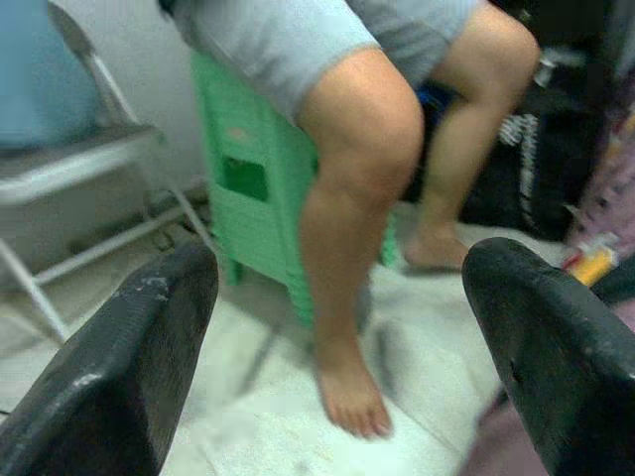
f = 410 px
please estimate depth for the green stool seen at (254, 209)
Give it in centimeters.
86.0 centimeters

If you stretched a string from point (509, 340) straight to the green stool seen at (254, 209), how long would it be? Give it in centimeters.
80.1 centimeters

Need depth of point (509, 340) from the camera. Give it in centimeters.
8.2 centimeters

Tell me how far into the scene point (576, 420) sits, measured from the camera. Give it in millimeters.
63 millimeters

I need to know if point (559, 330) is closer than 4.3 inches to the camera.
yes

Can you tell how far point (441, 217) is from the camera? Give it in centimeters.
85.8 centimeters

